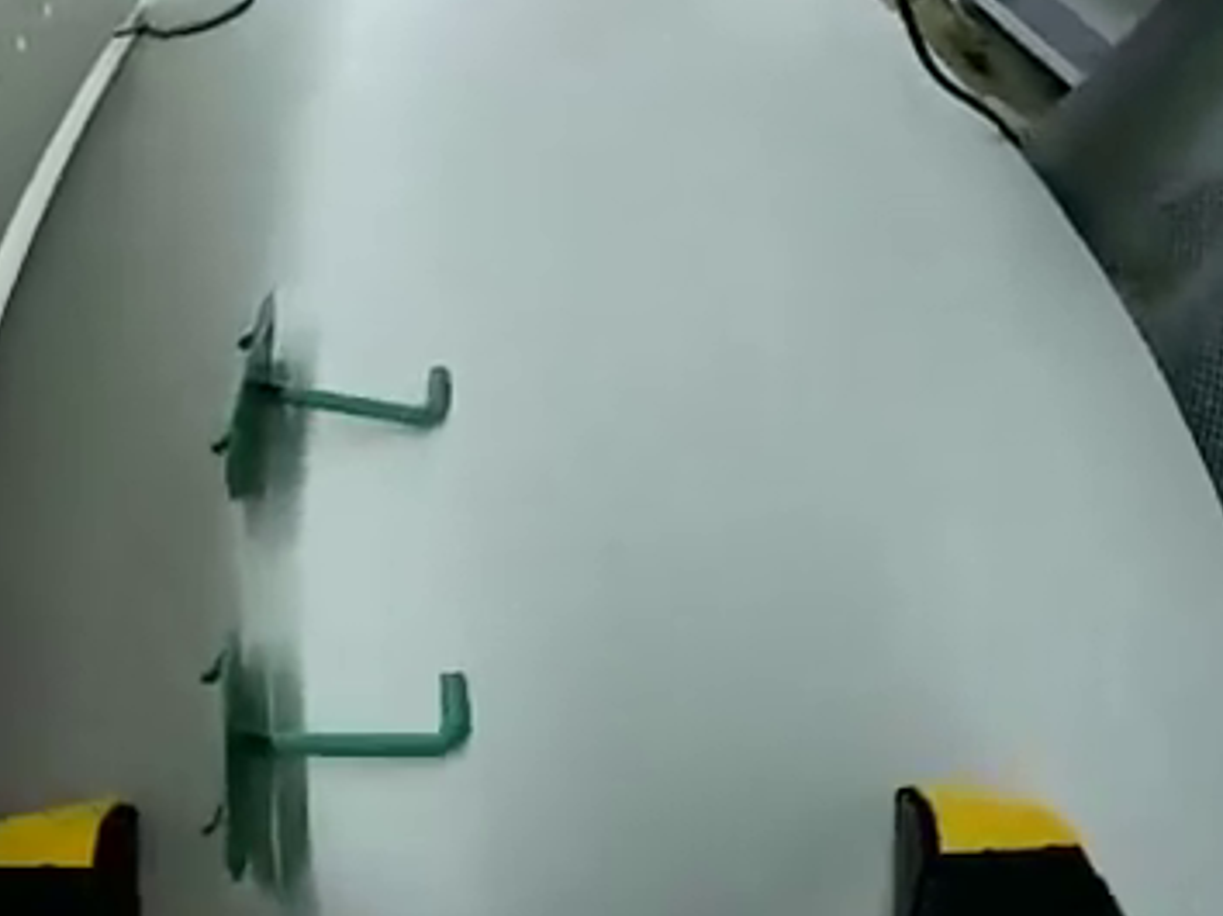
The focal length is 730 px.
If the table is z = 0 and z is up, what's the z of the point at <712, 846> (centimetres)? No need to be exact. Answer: Its height is 0 centimetres.
